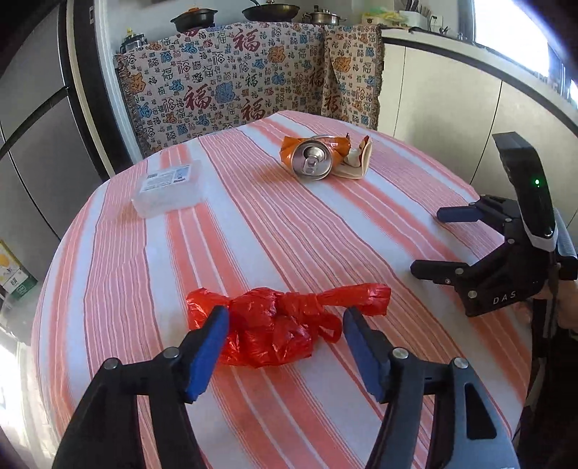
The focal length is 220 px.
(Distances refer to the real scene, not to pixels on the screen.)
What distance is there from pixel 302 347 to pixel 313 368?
0.033m

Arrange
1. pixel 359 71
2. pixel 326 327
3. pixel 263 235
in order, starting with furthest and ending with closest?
1. pixel 359 71
2. pixel 263 235
3. pixel 326 327

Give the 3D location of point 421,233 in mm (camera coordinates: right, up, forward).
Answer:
(146, 16, 206)

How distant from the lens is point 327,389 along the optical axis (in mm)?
136

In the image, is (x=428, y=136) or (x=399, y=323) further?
(x=428, y=136)

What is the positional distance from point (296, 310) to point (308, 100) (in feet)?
3.803

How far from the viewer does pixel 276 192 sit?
272 millimetres

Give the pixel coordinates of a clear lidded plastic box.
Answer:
[168, 189]

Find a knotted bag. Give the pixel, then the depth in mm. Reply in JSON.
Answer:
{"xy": [274, 325], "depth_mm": 133}

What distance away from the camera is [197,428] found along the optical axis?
11.4 cm

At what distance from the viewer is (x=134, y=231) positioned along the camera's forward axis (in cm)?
24.1

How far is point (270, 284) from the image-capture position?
7.57 inches

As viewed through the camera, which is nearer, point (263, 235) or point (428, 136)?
point (263, 235)

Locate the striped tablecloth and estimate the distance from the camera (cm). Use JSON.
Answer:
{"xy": [253, 223], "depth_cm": 24.0}

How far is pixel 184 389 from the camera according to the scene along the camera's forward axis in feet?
0.198

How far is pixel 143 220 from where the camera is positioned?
251mm

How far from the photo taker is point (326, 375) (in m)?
0.142

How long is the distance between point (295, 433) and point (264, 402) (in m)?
0.033

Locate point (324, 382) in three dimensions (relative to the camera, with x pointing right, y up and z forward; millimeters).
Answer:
(29, -98, 139)

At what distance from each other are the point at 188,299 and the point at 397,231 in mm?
206
